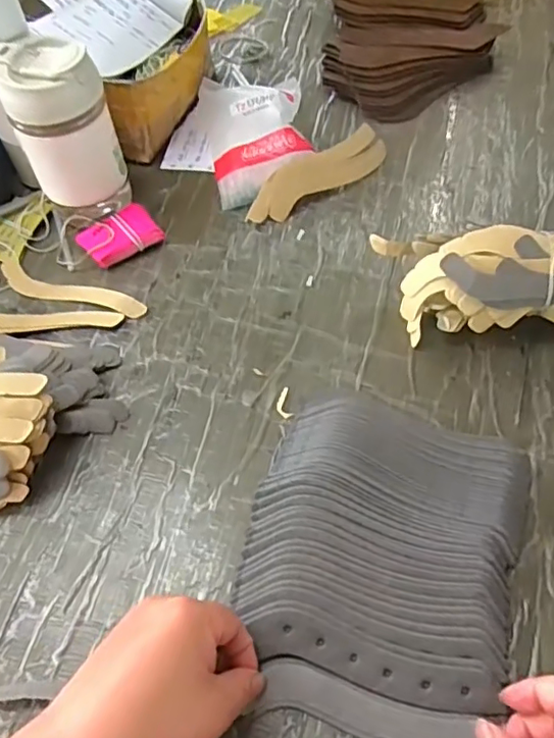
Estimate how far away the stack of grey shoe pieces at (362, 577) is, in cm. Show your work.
Edge pixels: (424, 420), (364, 690)
Real span ≈ 18.2 cm
Apparent span = √((424 - 364)² + (690 - 420)²) = 277 px
Focal length ≈ 590 px
Distance = focal length · real span / apparent span = 590 · 18.2 / 277 = 38.8 cm
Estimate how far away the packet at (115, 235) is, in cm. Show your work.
Edge pixels: (87, 255), (153, 218)
Real span ≈ 7.3 cm
Apparent span = √((153 - 87)² + (255 - 218)²) = 76 px
Distance = focal length · real span / apparent span = 590 · 7.3 / 76 = 56.7 cm
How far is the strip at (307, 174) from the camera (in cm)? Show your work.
Edge pixels: (246, 217), (384, 143)
Real span ≈ 15.9 cm
Apparent span = √((384 - 246)² + (217 - 143)²) = 157 px
Distance = focal length · real span / apparent span = 590 · 15.9 / 157 = 59.8 cm
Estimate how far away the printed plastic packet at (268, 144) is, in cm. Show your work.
Edge pixels: (230, 103), (254, 200)
Real span ≈ 10.6 cm
Apparent span = √((254 - 230)² + (200 - 103)²) = 100 px
Distance = focal length · real span / apparent span = 590 · 10.6 / 100 = 62.5 cm
